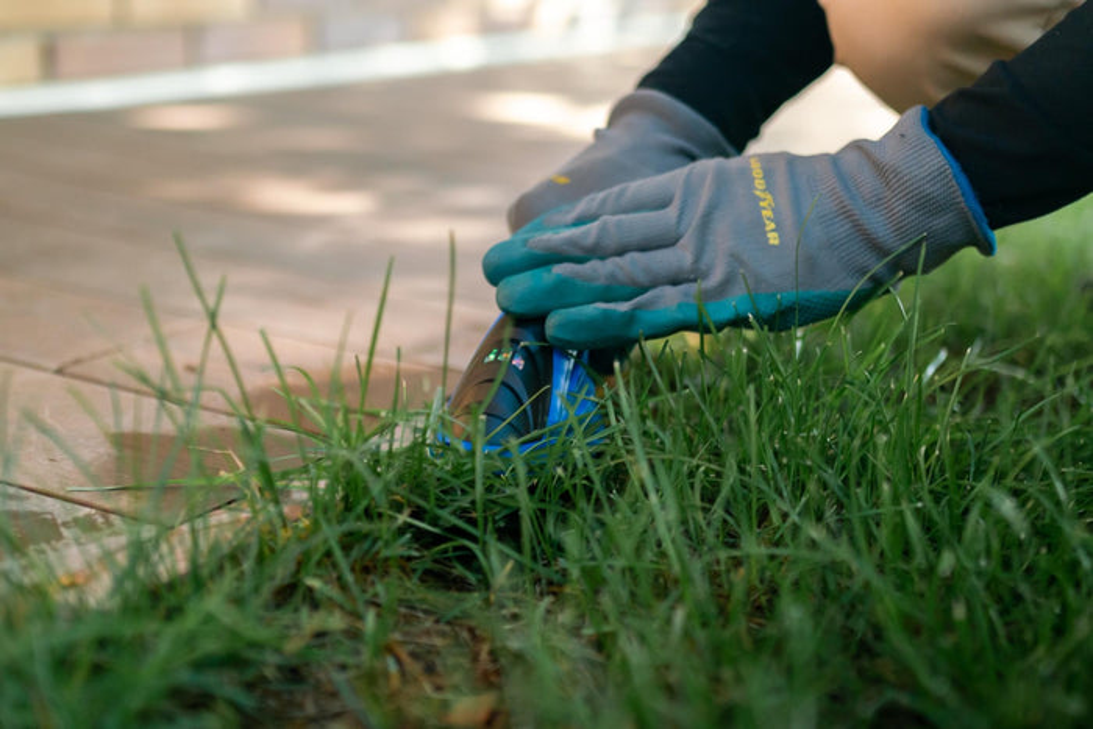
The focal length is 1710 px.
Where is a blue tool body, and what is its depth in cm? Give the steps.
Pixel: (520, 392)
Opposite edges: (448, 412), (592, 372)
Size in the image = √((592 − 448)² + (412 − 372)²) = 149 px
True size ≈ 6.7 cm
Distance from the camera = focal length × true size / size in the image = 1710 × 6.7 / 149 = 76.9 cm
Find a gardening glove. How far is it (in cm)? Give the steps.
Pixel: (740, 242)
Opposite edges: (497, 289), (970, 195)
Size in the image = √((970 − 497)² + (289 − 195)²) = 482 px
True size ≈ 22.2 cm
Distance from the camera = focal length × true size / size in the image = 1710 × 22.2 / 482 = 78.8 cm
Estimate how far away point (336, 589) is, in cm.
64.2
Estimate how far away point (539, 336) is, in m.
0.80
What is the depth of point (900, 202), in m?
0.78
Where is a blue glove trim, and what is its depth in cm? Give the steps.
Pixel: (962, 186)
Opposite edges: (922, 108), (996, 252)
Size in the image = √((996 − 922)² + (252 − 108)²) = 162 px
True size ≈ 7.3 cm
Distance from the camera = focal length × true size / size in the image = 1710 × 7.3 / 162 = 77.1 cm
